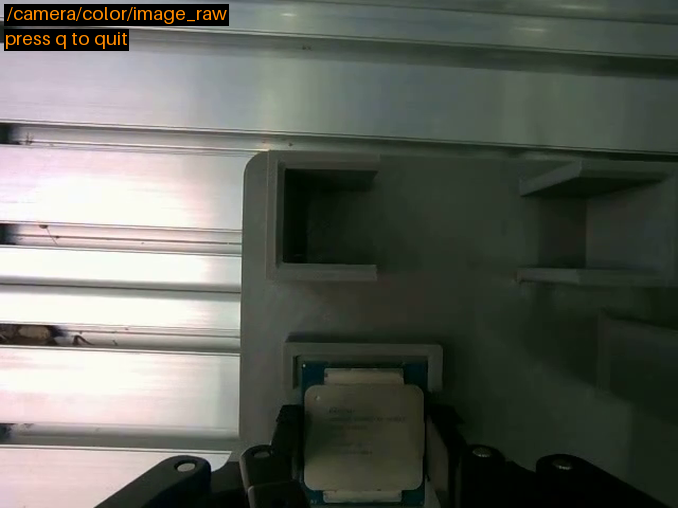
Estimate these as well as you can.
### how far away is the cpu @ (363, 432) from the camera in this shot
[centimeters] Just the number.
14.7

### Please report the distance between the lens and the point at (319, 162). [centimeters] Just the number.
12.5

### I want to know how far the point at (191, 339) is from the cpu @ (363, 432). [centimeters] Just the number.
7.7

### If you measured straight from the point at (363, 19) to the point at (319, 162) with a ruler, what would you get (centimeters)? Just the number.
8.2

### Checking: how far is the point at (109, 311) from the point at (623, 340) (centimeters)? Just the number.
19.8

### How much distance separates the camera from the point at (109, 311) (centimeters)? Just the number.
16.7

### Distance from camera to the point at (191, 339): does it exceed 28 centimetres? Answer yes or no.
no

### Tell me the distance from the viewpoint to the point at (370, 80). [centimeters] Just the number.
16.8

